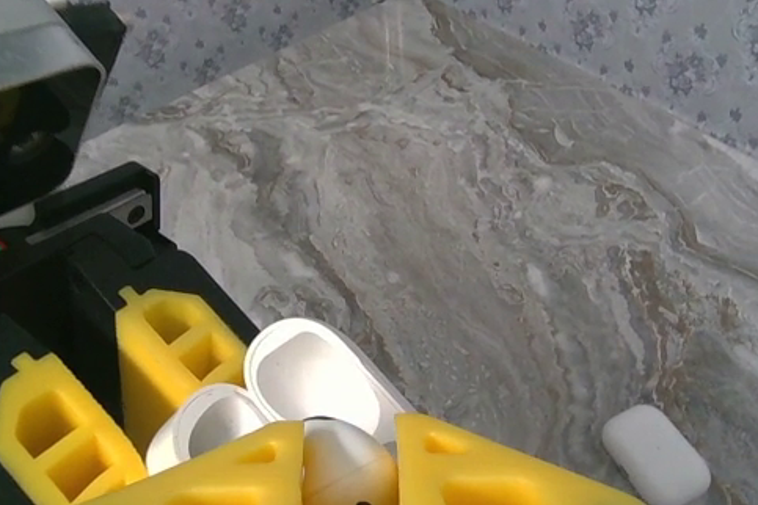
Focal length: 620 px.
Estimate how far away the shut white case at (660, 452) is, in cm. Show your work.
Physical size: about 4.4 cm
Edges: (630, 480), (682, 434)
Size in pixels = sqrt((682 - 630)^2 + (480 - 434)^2) = 69 px
Depth = focal length * physical size / size in pixels = 620 * 4.4 / 69 = 39.5 cm
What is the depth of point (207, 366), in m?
0.140
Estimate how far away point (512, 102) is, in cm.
64.2
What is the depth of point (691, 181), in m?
0.544
